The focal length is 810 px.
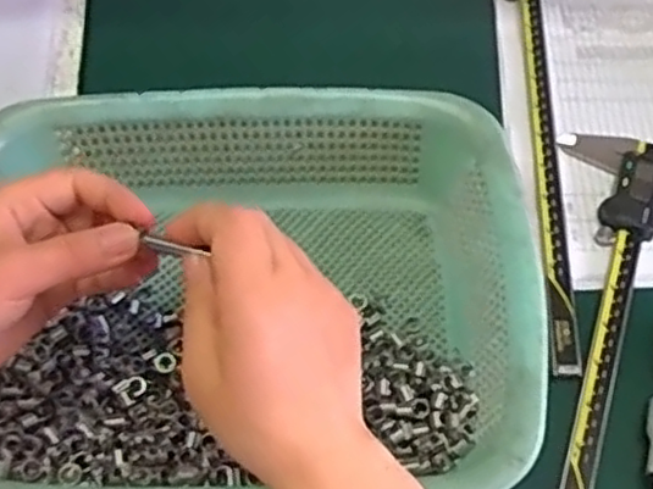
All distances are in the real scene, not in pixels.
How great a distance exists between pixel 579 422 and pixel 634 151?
0.19m

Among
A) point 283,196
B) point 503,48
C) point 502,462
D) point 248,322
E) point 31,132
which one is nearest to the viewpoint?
point 248,322

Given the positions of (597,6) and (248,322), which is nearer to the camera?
(248,322)

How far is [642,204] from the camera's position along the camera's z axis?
49.6cm

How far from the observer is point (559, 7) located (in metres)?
0.61

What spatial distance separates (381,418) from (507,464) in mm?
77

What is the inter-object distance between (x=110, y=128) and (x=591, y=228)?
0.29 meters

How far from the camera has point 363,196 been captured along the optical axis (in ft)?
1.63

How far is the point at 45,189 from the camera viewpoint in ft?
1.20

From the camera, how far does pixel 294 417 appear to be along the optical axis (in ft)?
1.07

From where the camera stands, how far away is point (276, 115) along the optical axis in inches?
17.89

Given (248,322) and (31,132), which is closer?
(248,322)

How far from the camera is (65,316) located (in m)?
0.45

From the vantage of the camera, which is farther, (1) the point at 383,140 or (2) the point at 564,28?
(2) the point at 564,28

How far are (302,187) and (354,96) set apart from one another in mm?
76

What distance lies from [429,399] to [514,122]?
0.22 meters

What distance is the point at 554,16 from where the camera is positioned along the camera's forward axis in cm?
60.1

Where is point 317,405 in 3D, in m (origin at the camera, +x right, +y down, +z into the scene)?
(-0.003, 0.066, 0.332)

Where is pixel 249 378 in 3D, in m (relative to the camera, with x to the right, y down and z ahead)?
(-0.030, 0.053, 0.322)

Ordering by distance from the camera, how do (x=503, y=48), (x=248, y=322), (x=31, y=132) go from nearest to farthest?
(x=248, y=322) < (x=31, y=132) < (x=503, y=48)

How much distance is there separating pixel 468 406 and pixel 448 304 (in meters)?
0.07

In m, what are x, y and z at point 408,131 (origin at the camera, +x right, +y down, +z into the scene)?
(0.046, -0.064, 0.459)

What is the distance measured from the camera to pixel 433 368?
1.437 ft
